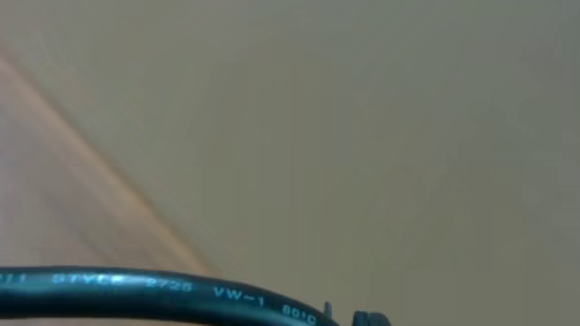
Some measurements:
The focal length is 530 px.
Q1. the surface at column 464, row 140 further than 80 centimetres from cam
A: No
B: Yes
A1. A

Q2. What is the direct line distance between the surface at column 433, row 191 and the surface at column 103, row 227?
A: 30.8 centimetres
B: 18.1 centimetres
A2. A

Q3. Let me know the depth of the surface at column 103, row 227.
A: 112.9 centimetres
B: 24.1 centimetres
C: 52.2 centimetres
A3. C

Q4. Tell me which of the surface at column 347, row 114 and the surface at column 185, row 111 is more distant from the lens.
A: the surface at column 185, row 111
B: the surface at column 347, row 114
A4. A

